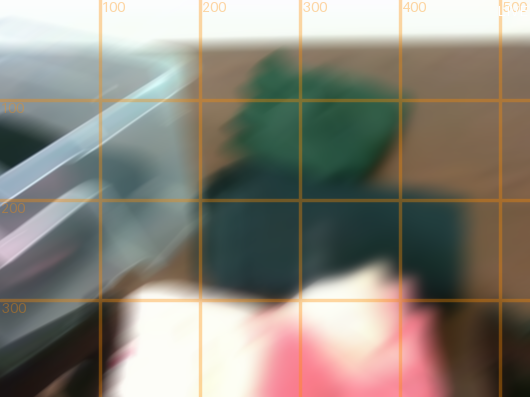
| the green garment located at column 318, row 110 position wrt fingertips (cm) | right 1.5; up 1.2; forward 23.3 |
